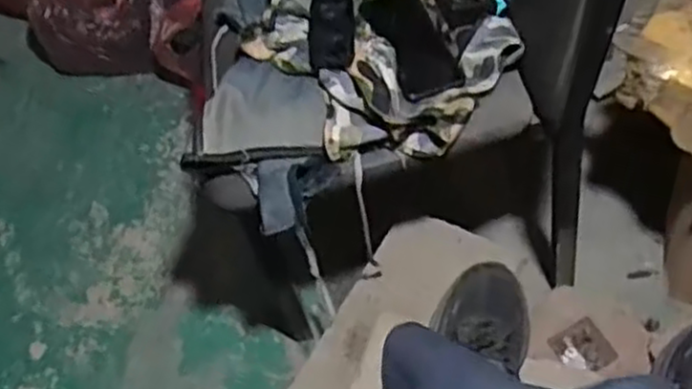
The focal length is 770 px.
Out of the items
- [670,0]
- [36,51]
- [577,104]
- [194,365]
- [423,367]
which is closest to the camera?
[423,367]

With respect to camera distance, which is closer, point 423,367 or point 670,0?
point 423,367

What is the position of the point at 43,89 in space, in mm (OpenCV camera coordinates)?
(-654, -227, 1697)

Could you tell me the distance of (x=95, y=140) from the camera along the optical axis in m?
1.577

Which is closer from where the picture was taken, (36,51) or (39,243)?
(39,243)

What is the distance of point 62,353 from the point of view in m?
1.338

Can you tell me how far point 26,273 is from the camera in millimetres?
1434

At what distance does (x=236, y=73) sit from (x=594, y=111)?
2.470 feet

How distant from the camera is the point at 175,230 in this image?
4.724 feet

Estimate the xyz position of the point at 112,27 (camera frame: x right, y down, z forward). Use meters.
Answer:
(-0.479, -0.343, 1.608)

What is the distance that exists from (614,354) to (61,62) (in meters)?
1.249

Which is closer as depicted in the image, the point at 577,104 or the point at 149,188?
the point at 577,104

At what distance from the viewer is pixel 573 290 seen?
1.256 m

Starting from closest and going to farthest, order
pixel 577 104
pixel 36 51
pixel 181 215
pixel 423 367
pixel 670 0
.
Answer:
pixel 423 367 < pixel 577 104 < pixel 670 0 < pixel 181 215 < pixel 36 51

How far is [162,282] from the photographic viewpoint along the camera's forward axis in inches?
54.42

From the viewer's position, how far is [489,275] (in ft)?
3.098

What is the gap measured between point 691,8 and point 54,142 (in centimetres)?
121.4

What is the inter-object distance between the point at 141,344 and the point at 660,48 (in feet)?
3.057

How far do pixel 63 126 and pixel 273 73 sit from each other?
0.822 m

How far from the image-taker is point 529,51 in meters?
0.915

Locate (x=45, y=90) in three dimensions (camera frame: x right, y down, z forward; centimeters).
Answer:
(-64.9, -22.4, 169.5)

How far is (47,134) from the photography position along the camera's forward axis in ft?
5.289

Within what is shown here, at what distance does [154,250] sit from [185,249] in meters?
0.069
